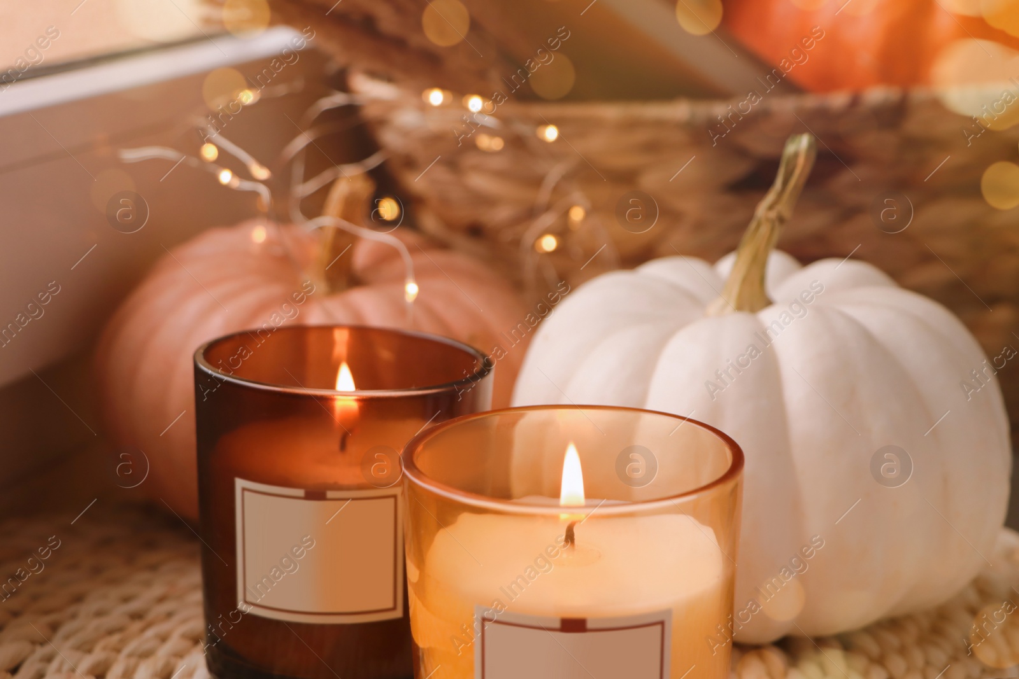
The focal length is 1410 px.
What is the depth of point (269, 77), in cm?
63.5
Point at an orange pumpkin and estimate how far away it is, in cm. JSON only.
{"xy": [268, 301], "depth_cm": 50.9}
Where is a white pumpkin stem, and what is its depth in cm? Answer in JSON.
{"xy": [767, 230], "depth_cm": 43.6}
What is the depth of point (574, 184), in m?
0.55
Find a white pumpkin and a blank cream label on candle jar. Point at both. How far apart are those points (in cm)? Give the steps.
White pumpkin: at (803, 414), depth ≈ 41.1 cm
Blank cream label on candle jar: at (320, 554), depth ≈ 36.6 cm
Offset across the image ≈ 13.9 cm
Depth offset = 41.1 - 36.6 = 4.5 cm
Distance = √(offset across the image² + depth offset²) = √(13.9² + 4.5²) = 14.6 cm
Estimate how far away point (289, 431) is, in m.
0.37
